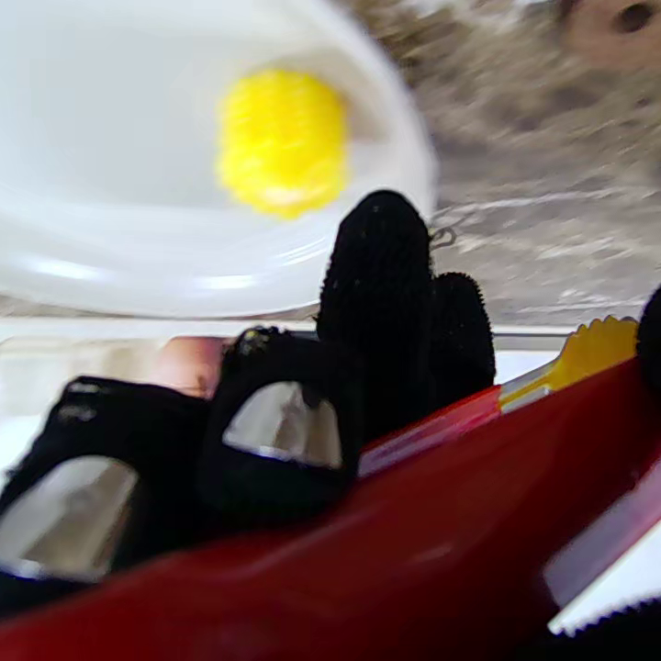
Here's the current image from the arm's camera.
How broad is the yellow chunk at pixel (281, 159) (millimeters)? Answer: 41 mm
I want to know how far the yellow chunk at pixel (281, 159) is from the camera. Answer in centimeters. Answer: 15.8 cm
